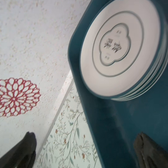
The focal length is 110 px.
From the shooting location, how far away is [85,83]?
240 millimetres

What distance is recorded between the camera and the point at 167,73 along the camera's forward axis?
167mm

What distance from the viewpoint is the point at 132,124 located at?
0.669 ft

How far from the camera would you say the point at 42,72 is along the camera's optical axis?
1.210 ft

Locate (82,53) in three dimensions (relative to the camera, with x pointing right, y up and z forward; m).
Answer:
(-0.002, 0.073, 0.263)

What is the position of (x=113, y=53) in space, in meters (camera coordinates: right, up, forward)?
(0.060, 0.058, 0.206)

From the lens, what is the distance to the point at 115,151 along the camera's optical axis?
0.626 ft

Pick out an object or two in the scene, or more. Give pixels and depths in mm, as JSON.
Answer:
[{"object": "top plate", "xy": [120, 45], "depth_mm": 194}]

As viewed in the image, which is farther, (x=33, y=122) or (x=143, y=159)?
(x=33, y=122)

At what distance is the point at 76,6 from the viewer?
29.2cm

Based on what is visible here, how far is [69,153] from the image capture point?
371 mm

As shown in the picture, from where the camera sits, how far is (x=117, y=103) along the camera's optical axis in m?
0.232

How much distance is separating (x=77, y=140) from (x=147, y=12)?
34.9 centimetres

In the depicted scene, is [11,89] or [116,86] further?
[11,89]

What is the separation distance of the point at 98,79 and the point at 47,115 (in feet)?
1.253

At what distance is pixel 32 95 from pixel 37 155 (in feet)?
1.283

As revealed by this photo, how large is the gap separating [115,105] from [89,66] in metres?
0.102

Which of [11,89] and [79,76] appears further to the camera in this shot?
[11,89]
